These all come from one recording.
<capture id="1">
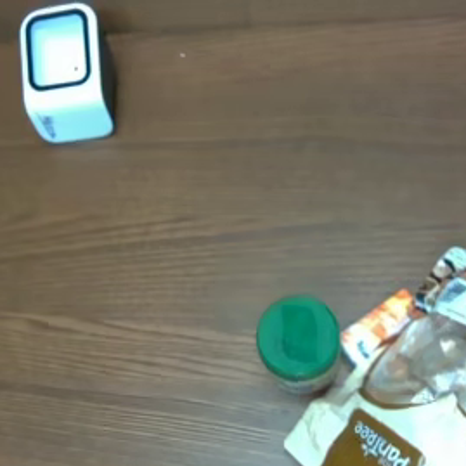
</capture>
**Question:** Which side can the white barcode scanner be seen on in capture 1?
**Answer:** left

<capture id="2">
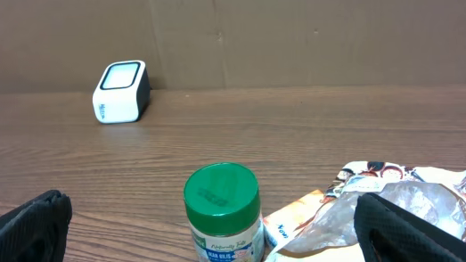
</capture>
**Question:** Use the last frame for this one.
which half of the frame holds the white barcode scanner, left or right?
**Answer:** left

